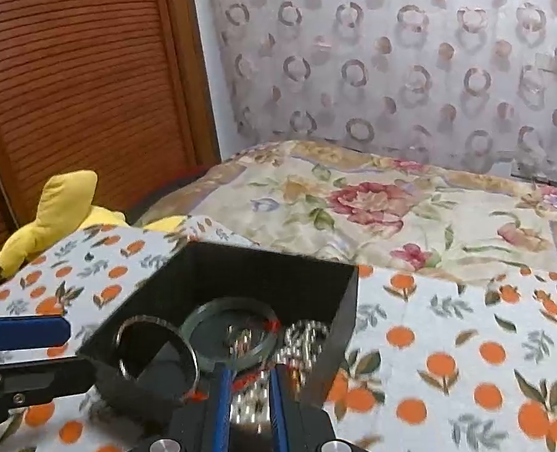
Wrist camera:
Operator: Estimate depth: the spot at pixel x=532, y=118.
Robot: 157.2 cm
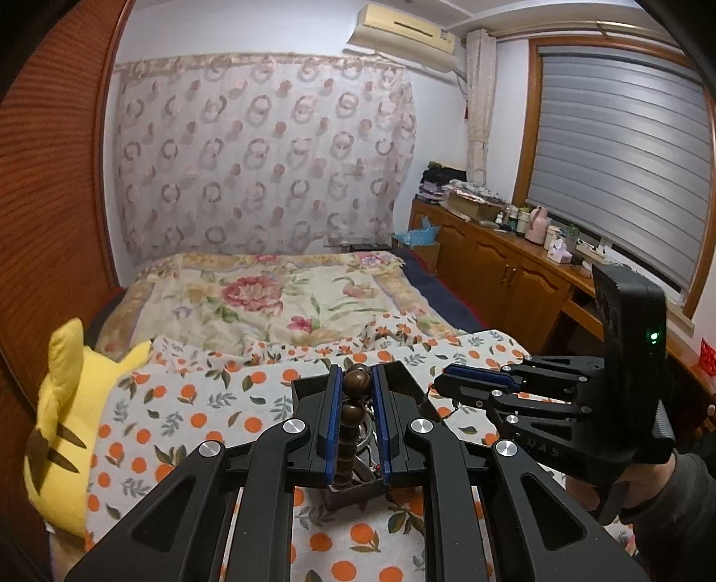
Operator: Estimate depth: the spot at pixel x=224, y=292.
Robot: 103.2 cm
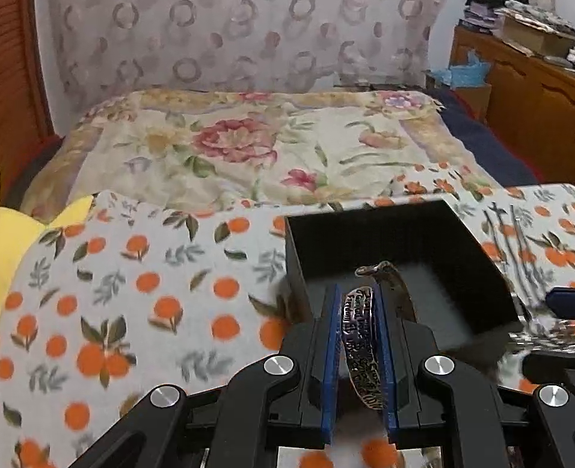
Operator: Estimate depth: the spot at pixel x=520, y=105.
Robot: 145.8 cm
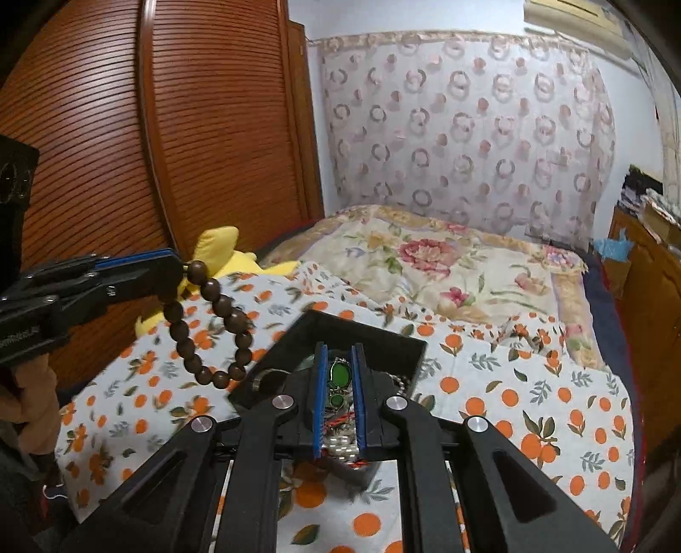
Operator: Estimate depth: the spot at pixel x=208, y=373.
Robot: 16.1 cm
